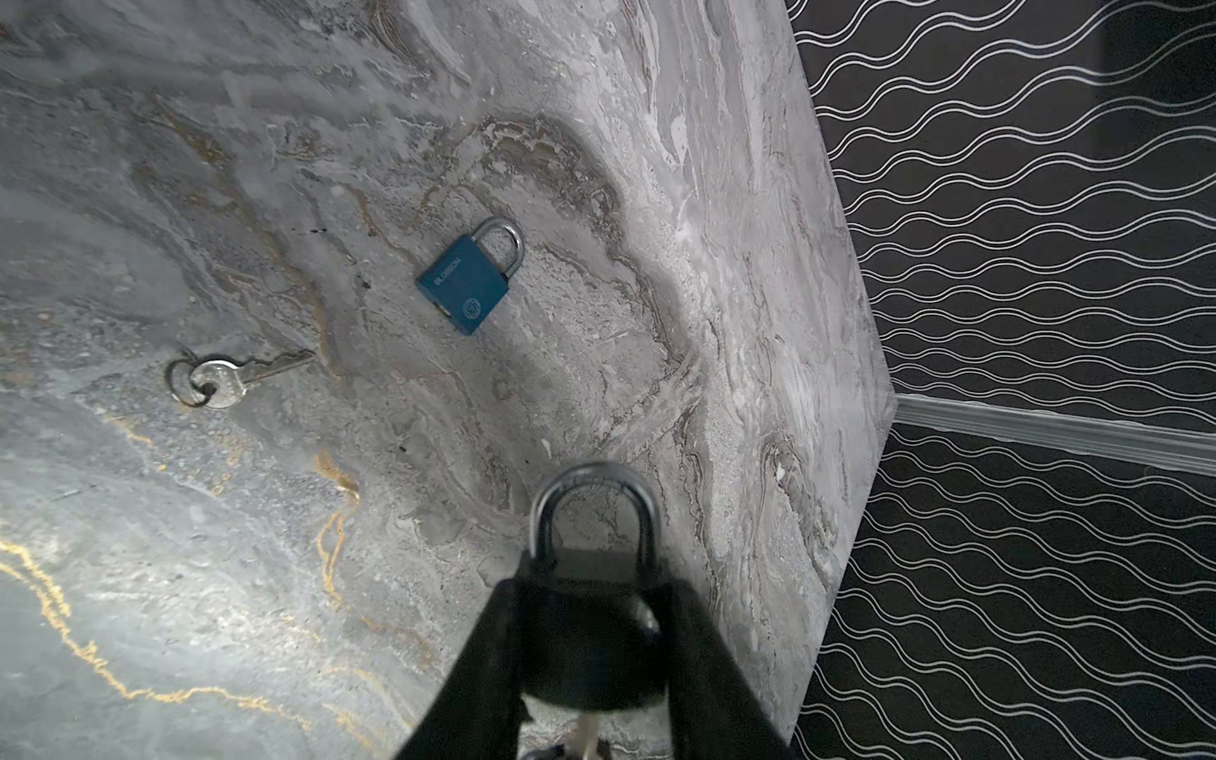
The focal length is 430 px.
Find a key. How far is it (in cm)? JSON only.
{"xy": [221, 378], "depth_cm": 17.2}
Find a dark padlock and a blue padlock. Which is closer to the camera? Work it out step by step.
Dark padlock: at (593, 637), depth ≈ 7.4 cm
Blue padlock: at (462, 283), depth ≈ 22.0 cm
Comparison: 7.4 < 22.0
Closer to the camera: dark padlock
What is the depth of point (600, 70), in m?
0.282
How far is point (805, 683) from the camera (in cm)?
57.8
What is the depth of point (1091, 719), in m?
0.468
